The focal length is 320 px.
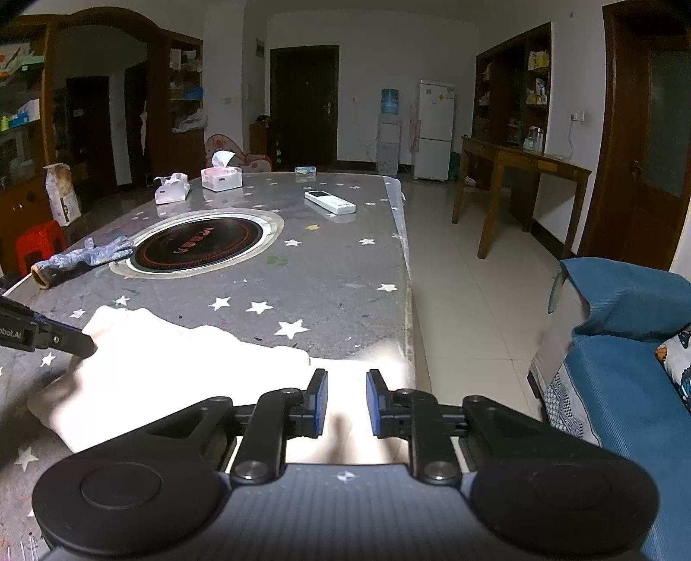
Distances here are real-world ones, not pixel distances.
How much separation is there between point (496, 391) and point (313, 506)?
123.5 centimetres

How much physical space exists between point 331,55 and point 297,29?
0.708 m

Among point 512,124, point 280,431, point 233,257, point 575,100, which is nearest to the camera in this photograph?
point 280,431

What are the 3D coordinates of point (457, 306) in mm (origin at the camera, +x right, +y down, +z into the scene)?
(577, 41, 1590)

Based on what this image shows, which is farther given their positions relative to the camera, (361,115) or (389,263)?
(361,115)

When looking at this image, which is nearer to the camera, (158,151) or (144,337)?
(144,337)

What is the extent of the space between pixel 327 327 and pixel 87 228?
2523 mm

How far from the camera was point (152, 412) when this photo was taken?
0.162 meters

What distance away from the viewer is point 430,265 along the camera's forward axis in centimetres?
195.9

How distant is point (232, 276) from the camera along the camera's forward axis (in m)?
0.385

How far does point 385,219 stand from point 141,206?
647 millimetres

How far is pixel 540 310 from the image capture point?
1565mm

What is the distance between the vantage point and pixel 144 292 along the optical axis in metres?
0.350

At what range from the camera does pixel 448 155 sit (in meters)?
4.006

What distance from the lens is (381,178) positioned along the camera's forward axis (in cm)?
92.2

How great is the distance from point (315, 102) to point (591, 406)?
4.891 metres

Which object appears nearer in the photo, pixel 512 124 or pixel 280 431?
pixel 280 431

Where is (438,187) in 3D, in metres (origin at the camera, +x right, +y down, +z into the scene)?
(1.209, -1.449, 3.891)

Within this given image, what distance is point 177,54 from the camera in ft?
8.568

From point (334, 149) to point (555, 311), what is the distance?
14.199ft

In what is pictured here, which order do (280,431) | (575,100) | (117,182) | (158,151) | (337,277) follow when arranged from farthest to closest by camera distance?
(117,182) → (158,151) → (575,100) → (337,277) → (280,431)

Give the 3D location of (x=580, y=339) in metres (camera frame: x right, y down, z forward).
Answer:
(0.675, 0.117, 0.736)

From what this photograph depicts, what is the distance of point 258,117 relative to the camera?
399.8 centimetres
